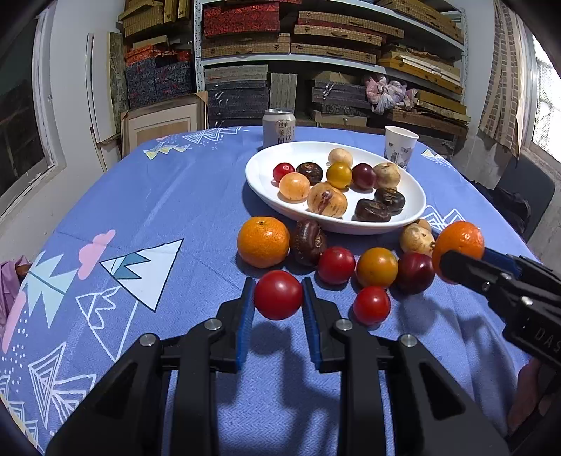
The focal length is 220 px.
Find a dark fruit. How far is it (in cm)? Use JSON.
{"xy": [309, 241], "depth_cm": 18.2}
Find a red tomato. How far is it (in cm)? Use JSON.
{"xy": [278, 294], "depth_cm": 10.6}
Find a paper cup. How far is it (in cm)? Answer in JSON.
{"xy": [399, 143], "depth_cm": 33.8}
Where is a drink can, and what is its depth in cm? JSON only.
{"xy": [278, 128], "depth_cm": 37.3}
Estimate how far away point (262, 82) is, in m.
1.080
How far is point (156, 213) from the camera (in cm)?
26.3
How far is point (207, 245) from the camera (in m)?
0.220
